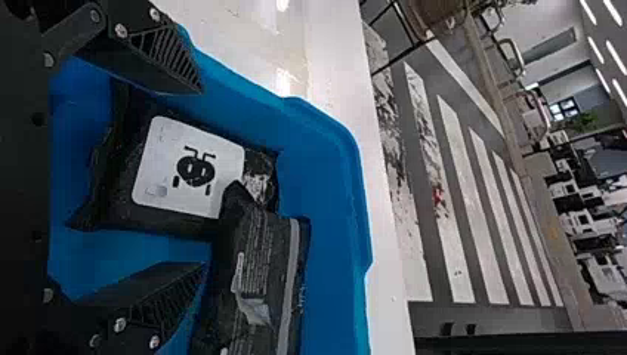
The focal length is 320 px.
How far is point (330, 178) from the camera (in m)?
0.278
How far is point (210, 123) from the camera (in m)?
0.237
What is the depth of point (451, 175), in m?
2.943
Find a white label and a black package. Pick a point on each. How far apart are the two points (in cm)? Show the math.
White label: pixel (192, 161), depth ≈ 20.9 cm
Black package: pixel (244, 284), depth ≈ 20.3 cm
Difference in the image plane ≈ 8.6 cm
Depth difference = 20.9 - 20.3 = 0.6 cm
Total distance = sqrt(difference in the image plane^2 + depth difference^2) = sqrt(8.6^2 + 0.6^2) = 8.6 cm
